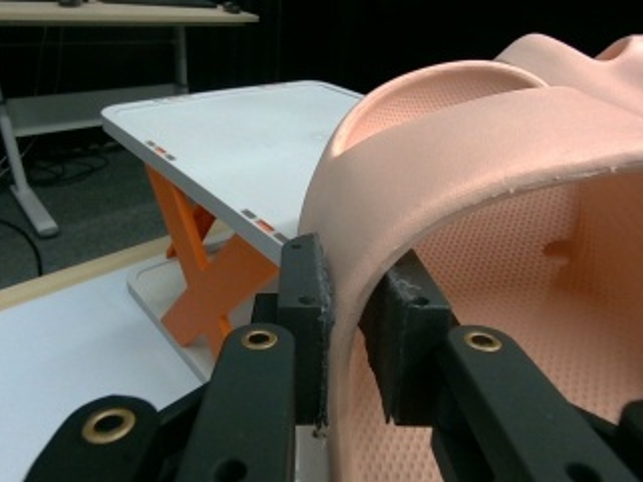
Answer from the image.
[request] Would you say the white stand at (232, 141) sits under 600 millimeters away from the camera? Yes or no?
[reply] yes
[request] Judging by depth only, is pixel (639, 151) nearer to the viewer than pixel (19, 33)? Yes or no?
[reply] yes
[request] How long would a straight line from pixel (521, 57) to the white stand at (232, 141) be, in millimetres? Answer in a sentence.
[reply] It comes to 187 millimeters.
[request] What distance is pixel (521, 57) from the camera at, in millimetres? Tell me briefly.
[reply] Close to 251 millimeters.
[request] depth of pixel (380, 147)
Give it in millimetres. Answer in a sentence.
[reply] I'd estimate 104 millimeters.
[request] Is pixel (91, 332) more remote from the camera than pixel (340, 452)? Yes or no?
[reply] yes
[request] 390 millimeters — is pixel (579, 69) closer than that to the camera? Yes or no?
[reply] yes
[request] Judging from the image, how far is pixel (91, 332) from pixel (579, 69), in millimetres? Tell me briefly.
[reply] roughly 394 millimeters
